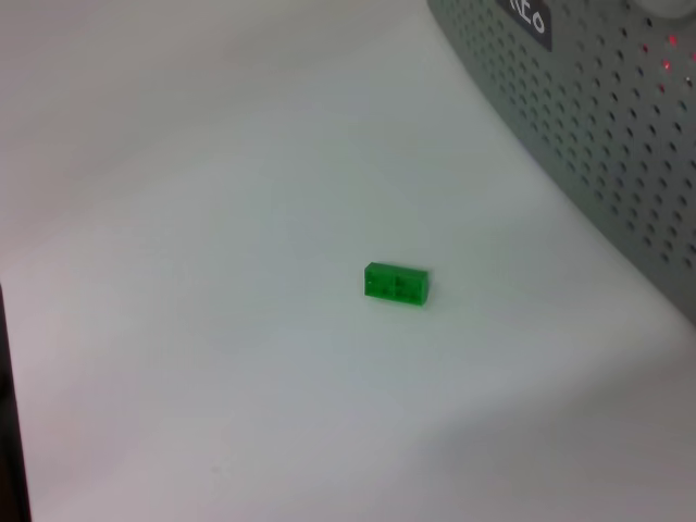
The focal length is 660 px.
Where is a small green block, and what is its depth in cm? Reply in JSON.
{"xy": [393, 283], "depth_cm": 33.4}
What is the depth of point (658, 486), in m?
0.27
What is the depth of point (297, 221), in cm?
38.3
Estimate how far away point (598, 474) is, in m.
0.28
